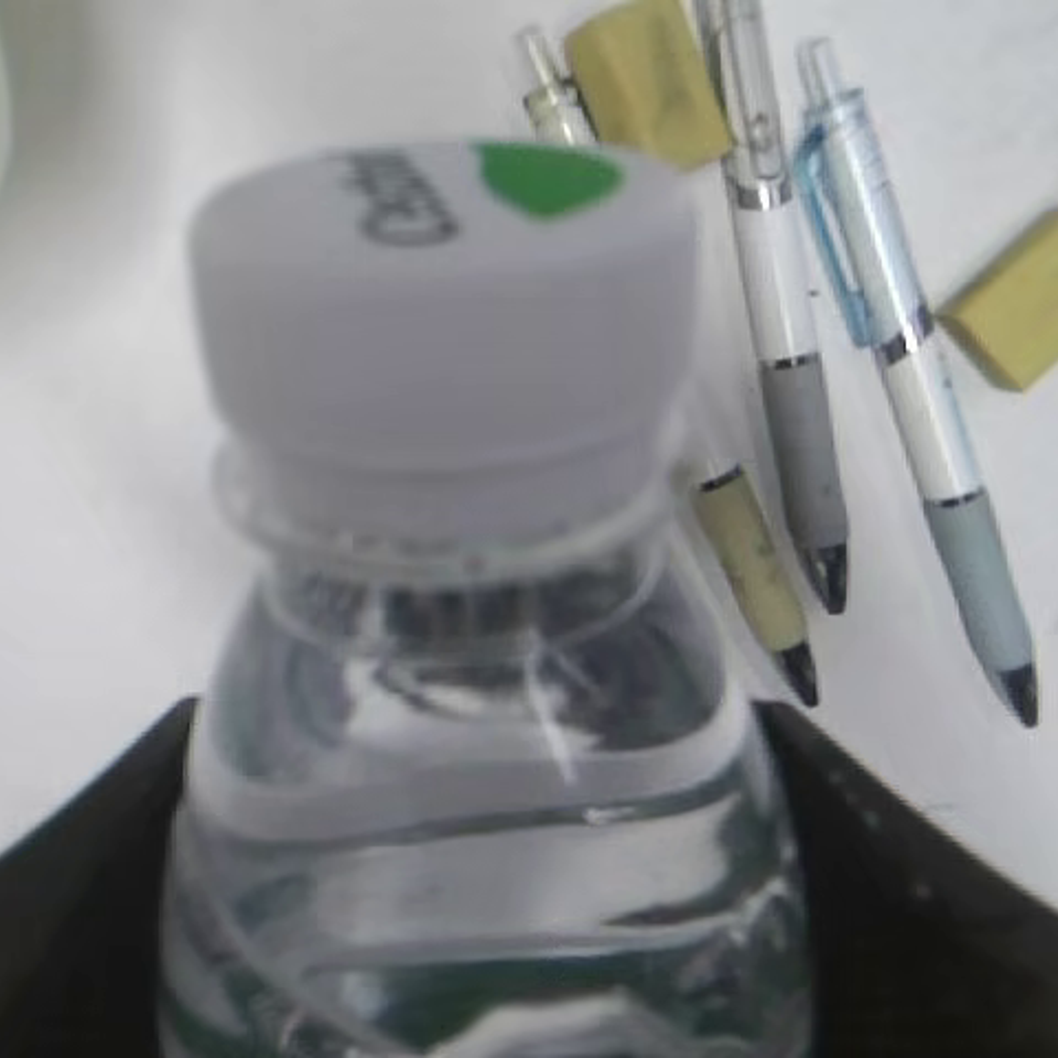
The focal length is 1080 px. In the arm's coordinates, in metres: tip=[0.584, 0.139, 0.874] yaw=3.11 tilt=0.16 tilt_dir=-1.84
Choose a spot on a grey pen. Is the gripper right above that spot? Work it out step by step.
Grey pen: at (843, 177)
Going straight down, the gripper lands at: (456, 564)
Gap right in the picture ≈ 0.072 m
Gap up in the picture ≈ 0.074 m
Picture right, in the arm's axes = (cos(yaw), sin(yaw)) = (cos(3.11), sin(3.11)) = (-1.000, 0.032)
Picture up, in the arm's axes = (-sin(yaw), cos(yaw)) = (-0.032, -1.000)
Move = gap right × picture right + gap up × picture up = 0.072 × (-1.000, 0.032) + 0.074 × (-0.032, -1.000) = (-0.074, -0.072) m
Target = tip + move = (0.584, 0.139) + (-0.074, -0.072) = (0.510, 0.067) m
Length of the move = √((-0.074)² + (-0.072)²) = 0.103 m
Lined up (within 0.02 m)? 0.103 ≥ 0.02, so no
